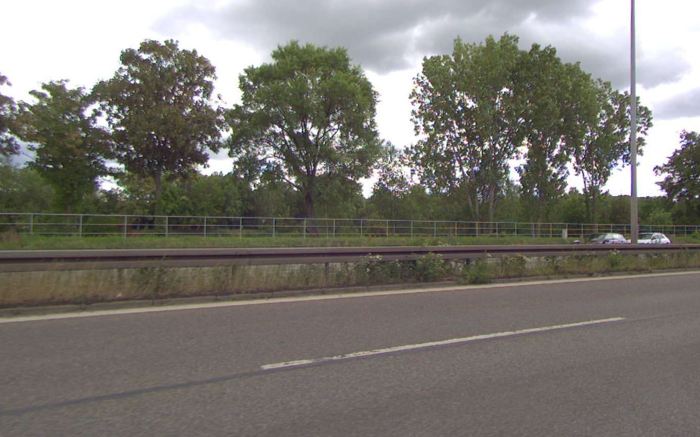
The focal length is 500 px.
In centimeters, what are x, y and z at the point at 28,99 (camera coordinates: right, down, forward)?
(-1755, -623, 2696)

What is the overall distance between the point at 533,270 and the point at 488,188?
3279 cm

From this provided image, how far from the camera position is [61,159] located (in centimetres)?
2841

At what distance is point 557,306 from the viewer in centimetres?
816

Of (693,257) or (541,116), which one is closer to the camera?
(693,257)

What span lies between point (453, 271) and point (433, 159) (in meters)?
35.1

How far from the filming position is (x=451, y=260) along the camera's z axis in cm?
1242

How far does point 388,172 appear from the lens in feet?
140

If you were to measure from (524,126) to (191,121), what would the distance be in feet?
109

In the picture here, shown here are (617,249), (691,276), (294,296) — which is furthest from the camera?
(617,249)

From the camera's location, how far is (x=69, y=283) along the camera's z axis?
7764mm

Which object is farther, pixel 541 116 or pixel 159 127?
pixel 541 116

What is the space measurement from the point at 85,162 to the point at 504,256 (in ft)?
83.6

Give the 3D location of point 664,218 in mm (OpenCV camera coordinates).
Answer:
(34818, -31, 55308)

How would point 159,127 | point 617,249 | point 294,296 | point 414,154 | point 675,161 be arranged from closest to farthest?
1. point 294,296
2. point 617,249
3. point 159,127
4. point 414,154
5. point 675,161

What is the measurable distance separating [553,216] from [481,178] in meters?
11.1

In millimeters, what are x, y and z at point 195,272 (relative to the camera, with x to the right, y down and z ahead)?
(-2695, 898, 8633)

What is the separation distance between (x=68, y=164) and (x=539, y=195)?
39.1m

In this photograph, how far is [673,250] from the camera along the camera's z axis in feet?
54.1

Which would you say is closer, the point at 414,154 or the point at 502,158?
the point at 502,158

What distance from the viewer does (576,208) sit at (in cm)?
5253

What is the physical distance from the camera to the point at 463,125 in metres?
45.1

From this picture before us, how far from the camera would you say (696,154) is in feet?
194
